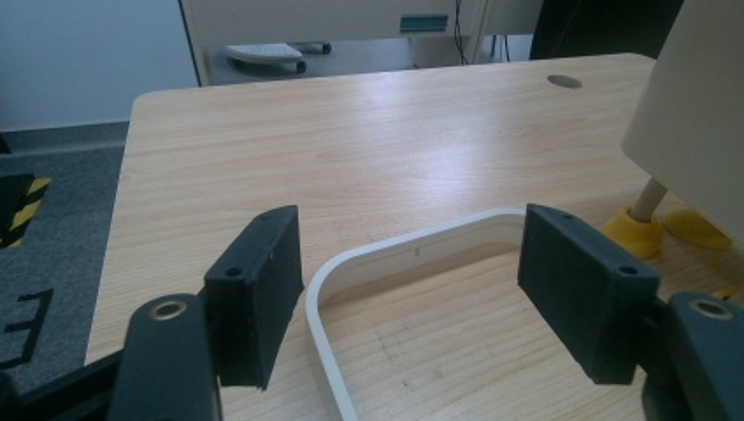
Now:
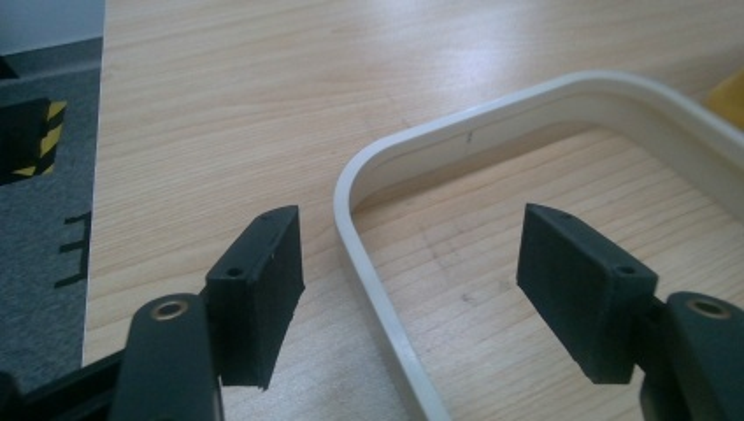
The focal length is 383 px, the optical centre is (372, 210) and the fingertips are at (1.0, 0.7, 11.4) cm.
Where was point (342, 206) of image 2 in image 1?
[312, 298]
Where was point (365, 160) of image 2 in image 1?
[337, 264]
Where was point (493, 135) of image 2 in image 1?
[437, 251]
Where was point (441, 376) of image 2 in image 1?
out of view
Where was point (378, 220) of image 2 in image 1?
[340, 315]
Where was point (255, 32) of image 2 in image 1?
[254, 151]
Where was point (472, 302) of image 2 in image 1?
[411, 387]
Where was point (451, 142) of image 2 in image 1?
[404, 255]
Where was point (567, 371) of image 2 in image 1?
out of view
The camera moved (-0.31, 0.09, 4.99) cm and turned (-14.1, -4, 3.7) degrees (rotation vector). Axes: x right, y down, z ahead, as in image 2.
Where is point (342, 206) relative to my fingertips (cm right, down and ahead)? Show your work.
Same point in image 1: (312, 298)
Lens distortion: small
Corrected for the turn = (312, 298) rotated by (14.1, 4, -3.7) degrees = (343, 205)
Disparity in x = 343 − 342 = 1 px, too small to triangulate
Estimated depth ≈ 14.8 cm
Right of the camera = (x − centre x) × depth ÷ focal length = (342 − 372) × 14.8 ÷ 383 = -1.2 cm
Down from the camera = (y − centre y) × depth ÷ focal length = (206 − 210) × 14.8 ÷ 383 = -0.2 cm
Offset = (right, down, depth) − fingertips = (-1.2, -0.2, 14.8) − (1.0, 0.7, 11.4) = (-2.2, -0.9, 3.4) cm
Between the fingers? no
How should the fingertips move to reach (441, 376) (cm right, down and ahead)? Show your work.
Same point in image 1: out of view, so can't triangulate
Estimated depth ≈ 14.1 cm
Right of the camera = (x − centre x) × depth ÷ focal length = (441 − 372) × 14.1 ÷ 383 = 2.5 cm
Down from the camera = (y − centre y) × depth ÷ focal length = (376 − 210) × 14.1 ÷ 383 = 6.1 cm
Offset = (right, down, depth) − fingertips = (2.5, 6.1, 14.1) − (1.0, 0.7, 11.4) = (1.5, 5.4, 2.7) cm
Between the fingers? no
